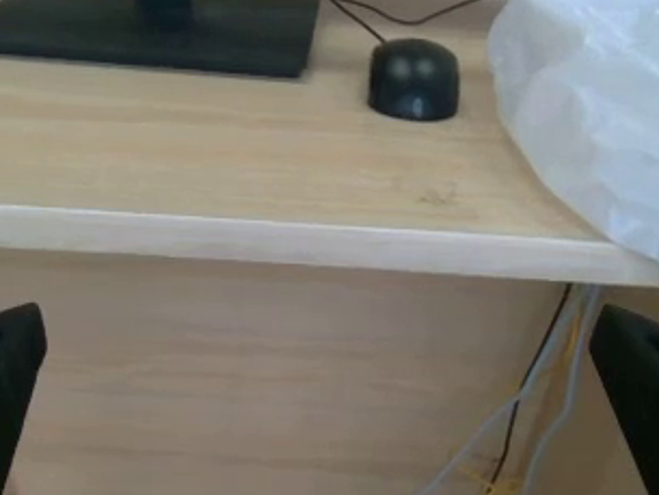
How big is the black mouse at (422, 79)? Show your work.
Physical size ≈ 5.0 cm
Edges: (370, 79), (459, 79)
Size in the image = 459 − 370 = 89 px
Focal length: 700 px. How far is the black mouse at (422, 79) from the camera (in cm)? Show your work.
Distance from the camera = focal length × physical size / size in the image = 700 × 5.0 / 89 = 39.3 cm
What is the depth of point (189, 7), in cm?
51.2
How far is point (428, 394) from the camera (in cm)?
89.7
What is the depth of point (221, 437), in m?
0.95
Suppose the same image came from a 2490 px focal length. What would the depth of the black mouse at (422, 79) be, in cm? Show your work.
Distance from the camera = focal length × physical size / size in the image = 2490 × 5.0 / 89 = 139.9 cm
